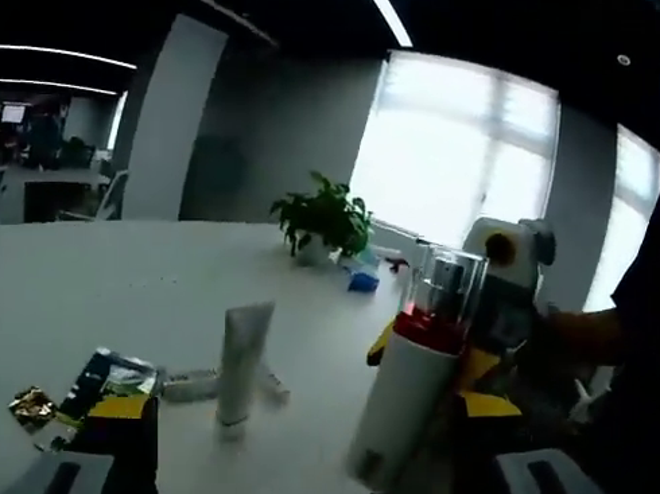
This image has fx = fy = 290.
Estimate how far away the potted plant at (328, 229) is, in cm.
114.9
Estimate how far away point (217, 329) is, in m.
0.527
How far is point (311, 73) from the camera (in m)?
2.652
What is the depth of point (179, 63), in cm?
218.1
